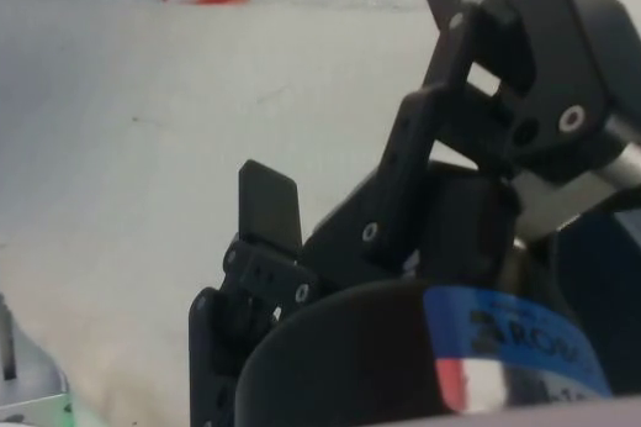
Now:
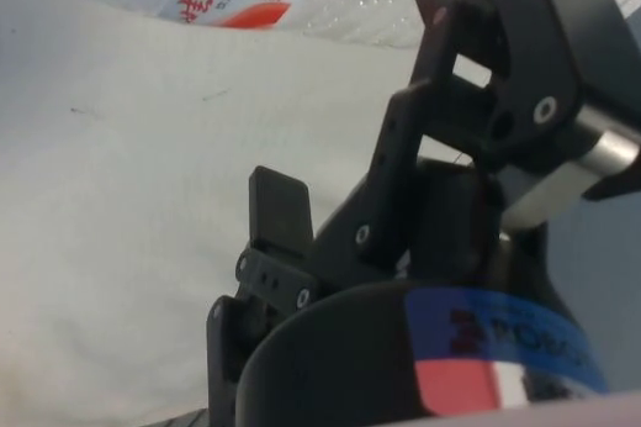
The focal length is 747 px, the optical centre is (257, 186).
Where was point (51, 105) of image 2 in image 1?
[112, 116]
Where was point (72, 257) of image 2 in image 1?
[172, 270]
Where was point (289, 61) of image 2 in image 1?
[335, 53]
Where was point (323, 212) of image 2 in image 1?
hidden
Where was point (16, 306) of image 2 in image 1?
[133, 321]
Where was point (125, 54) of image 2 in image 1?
[167, 61]
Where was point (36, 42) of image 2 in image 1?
[83, 56]
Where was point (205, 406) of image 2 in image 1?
out of view
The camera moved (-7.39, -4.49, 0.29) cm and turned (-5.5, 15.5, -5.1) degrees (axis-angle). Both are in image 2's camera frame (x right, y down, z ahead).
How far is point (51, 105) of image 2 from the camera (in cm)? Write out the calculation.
In image 1: (112, 116)
Lens distortion: small
With the camera's turn undone = (112, 116) rotated by (5.5, -15.5, 5.1) degrees = (-108, 8)
Shift in x = -108 - 51 = -159 px
Pixels from centre = -108 - 257 = -365 px
Depth = (focal length × move right - pixels from centre × move ahead) / shift = (747 × (-7.39) - (-365) × 0.29) / (-159) = (-5520.33 - (-105.85)) / (-159) = -5414.48 / (-159) = 34.1 cm
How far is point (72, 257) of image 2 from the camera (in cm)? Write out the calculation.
In image 1: (172, 270)
Lens distortion: small
With the camera's turn undone = (172, 270) rotated by (5.5, -15.5, 5.1) degrees = (-48, 183)
Shift in x = -48 - 72 = -120 px
Pixels from centre = -48 - 257 = -305 px
Depth = (focal length × move right - pixels from centre × move ahead) / shift = (747 × (-7.39) - (-305) × 0.29) / (-120) = (-5520.33 - (-88.45)) / (-120) = -5431.88 / (-120) = 45.3 cm
